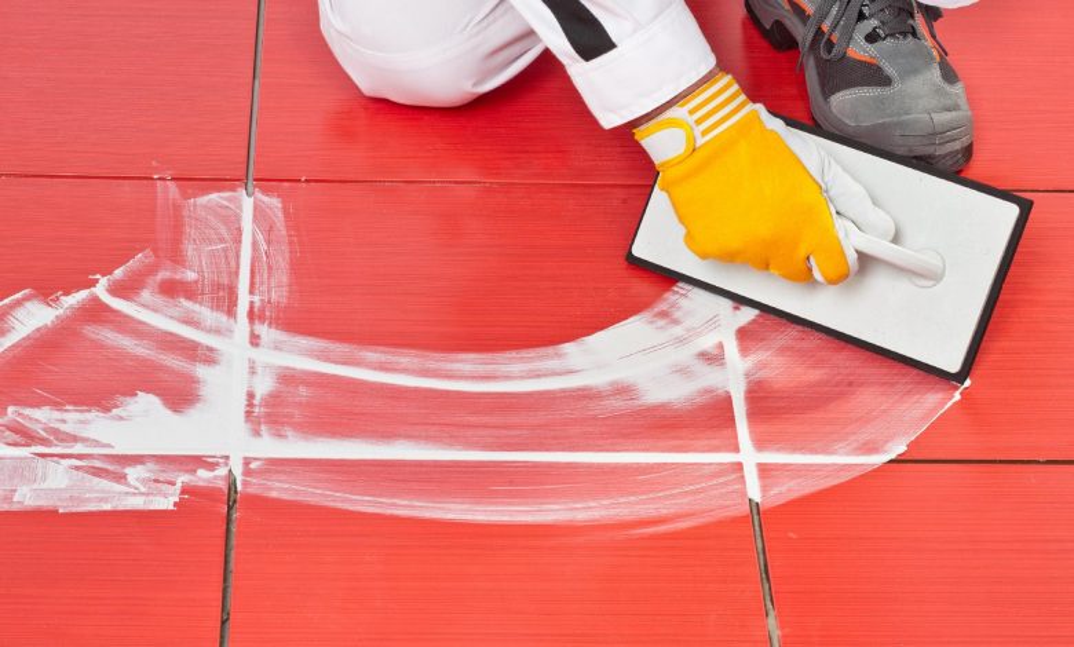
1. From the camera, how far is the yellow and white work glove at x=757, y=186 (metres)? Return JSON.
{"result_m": 1.06}
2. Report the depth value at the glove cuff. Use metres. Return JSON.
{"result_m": 1.06}
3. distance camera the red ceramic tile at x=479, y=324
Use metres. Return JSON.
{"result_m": 1.14}
